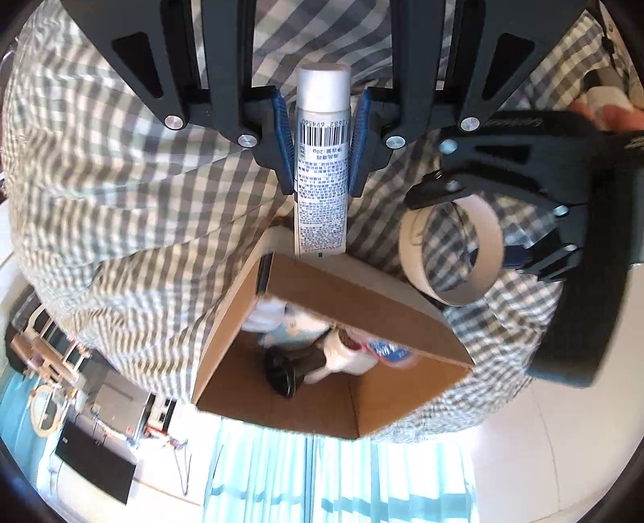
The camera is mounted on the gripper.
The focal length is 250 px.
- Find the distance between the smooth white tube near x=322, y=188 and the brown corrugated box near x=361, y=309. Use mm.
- approximately 85 mm
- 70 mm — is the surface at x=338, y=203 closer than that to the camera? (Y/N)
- N
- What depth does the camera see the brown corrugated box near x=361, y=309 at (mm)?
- approximately 156 mm
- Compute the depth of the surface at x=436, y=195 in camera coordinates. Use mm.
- approximately 131 mm
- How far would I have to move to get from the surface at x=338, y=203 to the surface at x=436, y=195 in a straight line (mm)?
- approximately 63 mm
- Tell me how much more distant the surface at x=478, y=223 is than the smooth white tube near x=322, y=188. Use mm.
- approximately 62 mm
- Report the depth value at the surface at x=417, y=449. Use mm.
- approximately 904 mm
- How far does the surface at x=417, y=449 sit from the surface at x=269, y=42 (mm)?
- approximately 1466 mm
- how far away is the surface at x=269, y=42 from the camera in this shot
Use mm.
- approximately 89 mm
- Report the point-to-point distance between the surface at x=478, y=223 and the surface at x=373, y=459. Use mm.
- approximately 1615 mm
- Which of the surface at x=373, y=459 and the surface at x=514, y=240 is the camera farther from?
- the surface at x=373, y=459
